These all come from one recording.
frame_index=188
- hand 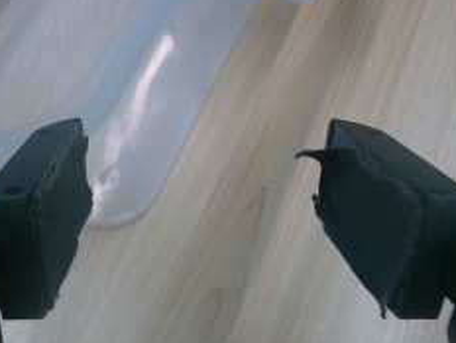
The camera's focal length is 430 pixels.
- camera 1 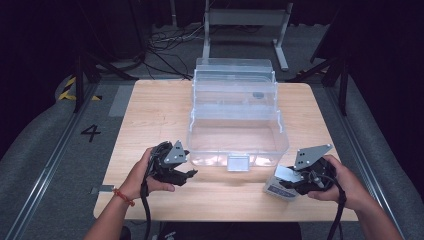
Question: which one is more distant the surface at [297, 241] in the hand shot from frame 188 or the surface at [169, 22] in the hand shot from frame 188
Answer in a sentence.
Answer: Comparing the surface at [169, 22] in the hand shot from frame 188 and the surface at [297, 241] in the hand shot from frame 188, the more distant object is the surface at [169, 22] in the hand shot from frame 188.

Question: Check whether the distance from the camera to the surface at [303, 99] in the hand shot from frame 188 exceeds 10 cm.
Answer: Yes.

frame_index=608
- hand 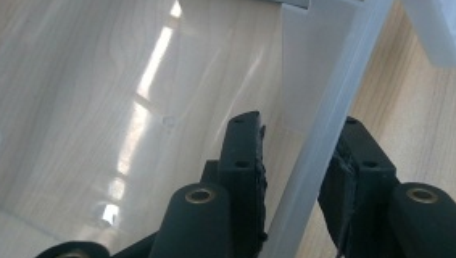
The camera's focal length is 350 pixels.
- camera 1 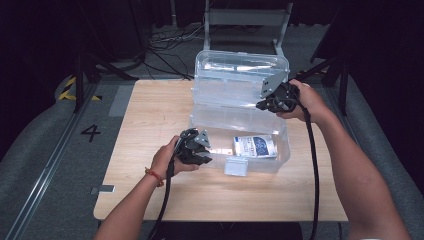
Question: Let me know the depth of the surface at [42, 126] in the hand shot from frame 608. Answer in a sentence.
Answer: Measured from the camera, the surface at [42, 126] in the hand shot from frame 608 is 19.1 cm away.

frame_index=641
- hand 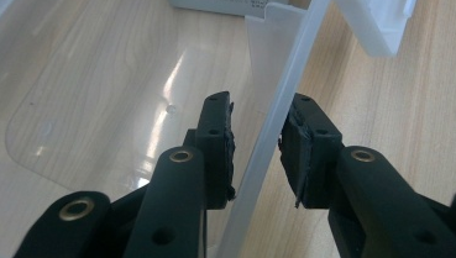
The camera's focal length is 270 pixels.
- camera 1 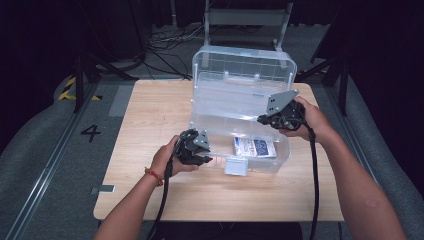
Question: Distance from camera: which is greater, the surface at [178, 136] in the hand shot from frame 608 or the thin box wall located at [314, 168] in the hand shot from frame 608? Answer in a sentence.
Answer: Out of the surface at [178, 136] in the hand shot from frame 608 and the thin box wall located at [314, 168] in the hand shot from frame 608, the one further from the camera is the surface at [178, 136] in the hand shot from frame 608.

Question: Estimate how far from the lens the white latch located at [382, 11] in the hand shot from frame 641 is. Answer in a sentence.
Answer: Looking through the camera, the white latch located at [382, 11] in the hand shot from frame 641 is about 11.8 cm away.

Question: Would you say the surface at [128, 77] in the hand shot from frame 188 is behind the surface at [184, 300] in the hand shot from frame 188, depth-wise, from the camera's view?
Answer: Yes.

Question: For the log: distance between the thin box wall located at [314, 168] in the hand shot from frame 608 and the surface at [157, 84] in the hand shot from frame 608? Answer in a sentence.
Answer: Measured point to point, the thin box wall located at [314, 168] in the hand shot from frame 608 and the surface at [157, 84] in the hand shot from frame 608 are 12.6 cm apart.

